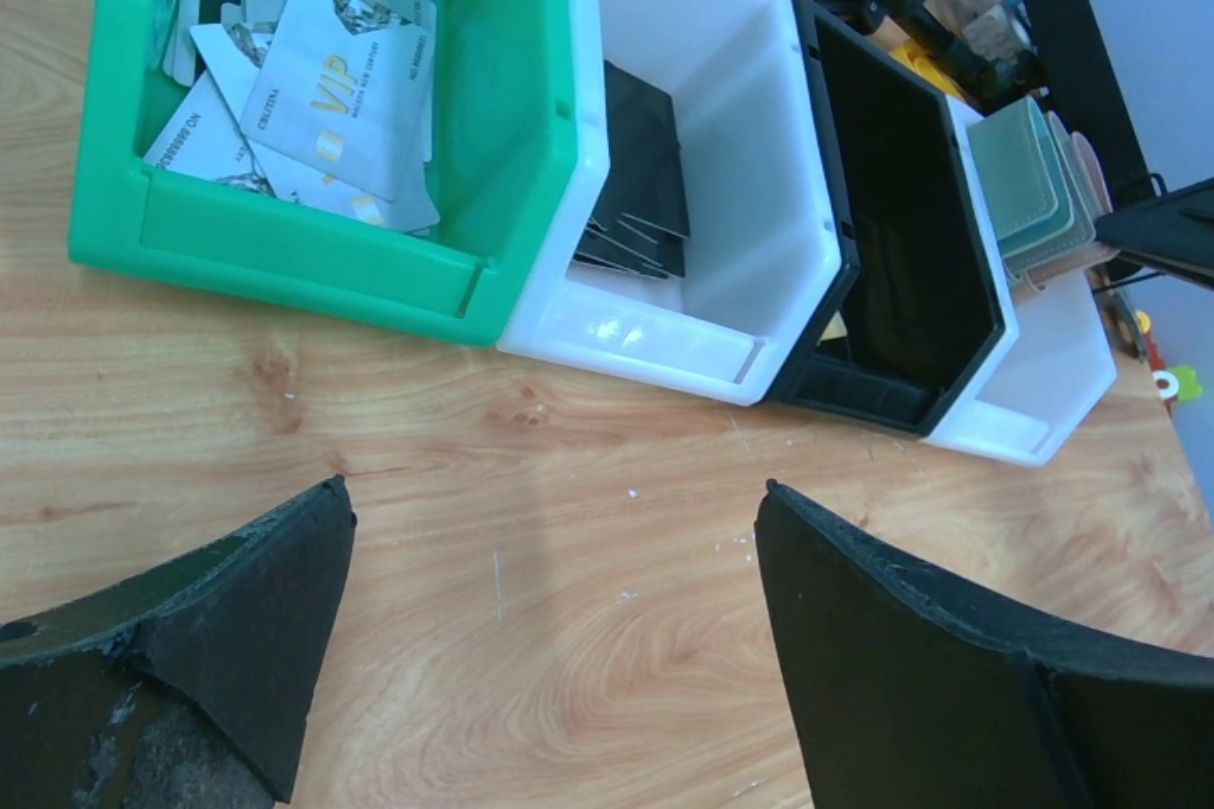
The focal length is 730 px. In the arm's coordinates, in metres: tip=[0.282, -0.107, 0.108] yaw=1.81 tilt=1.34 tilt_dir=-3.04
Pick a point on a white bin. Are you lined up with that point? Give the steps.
White bin: pixel (693, 336)
Going straight down, the gripper lands at: (393, 574)
Gap right in the image ≈ 0.091 m
Gap up in the image ≈ 0.090 m
Image right, in the arm's axes = (cos(yaw), sin(yaw)) = (cos(1.81), sin(1.81)) = (-0.237, 0.972)
Image up, in the arm's axes = (-sin(yaw), cos(yaw)) = (-0.972, -0.237)
Move = gap right × image right + gap up × image up = 0.091 × (-0.237, 0.972) + 0.090 × (-0.972, -0.237) = (-0.109, 0.067) m
New position = tip + move = (0.282, -0.107) + (-0.109, 0.067) = (0.173, -0.040) m
Distance to move = √((-0.109)² + 0.067²) = 0.128 m
Lined up (within 0.02 m)? 0.128 ≥ 0.02, so no
